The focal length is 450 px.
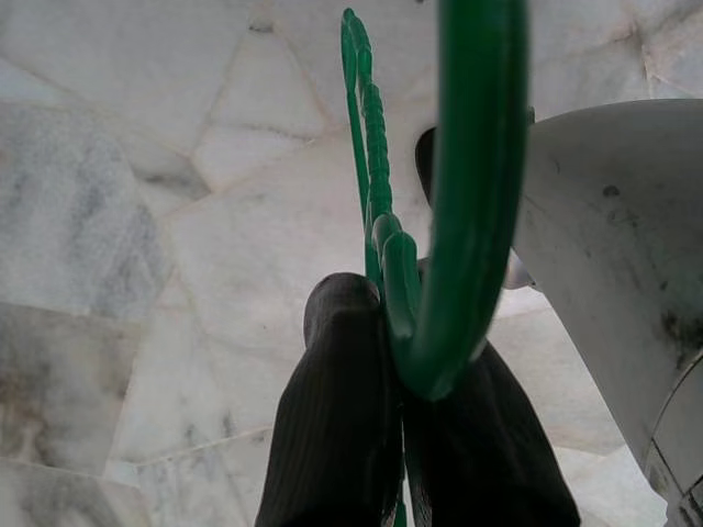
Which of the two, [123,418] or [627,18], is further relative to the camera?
[123,418]

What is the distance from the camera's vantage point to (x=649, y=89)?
55.0cm

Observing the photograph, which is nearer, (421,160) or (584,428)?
(421,160)

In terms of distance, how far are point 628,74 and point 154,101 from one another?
625 mm

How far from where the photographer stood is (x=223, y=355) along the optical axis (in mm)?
733

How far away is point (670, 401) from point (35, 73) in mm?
810

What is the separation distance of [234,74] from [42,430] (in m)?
0.734

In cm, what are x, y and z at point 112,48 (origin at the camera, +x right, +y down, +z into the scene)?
(-33.4, -29.6, 61.2)

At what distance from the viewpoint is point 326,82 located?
58.8 centimetres

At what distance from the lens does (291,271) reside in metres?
0.677

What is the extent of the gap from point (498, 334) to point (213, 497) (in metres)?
0.593

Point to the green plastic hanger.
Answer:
(467,187)

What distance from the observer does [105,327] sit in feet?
2.433

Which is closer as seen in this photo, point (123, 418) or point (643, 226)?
point (643, 226)

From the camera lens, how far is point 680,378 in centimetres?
10.8

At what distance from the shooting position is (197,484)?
31.99 inches

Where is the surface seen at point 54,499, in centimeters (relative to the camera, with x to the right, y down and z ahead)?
(-57.9, 45.4, 85.8)

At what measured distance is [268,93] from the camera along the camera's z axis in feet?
1.980
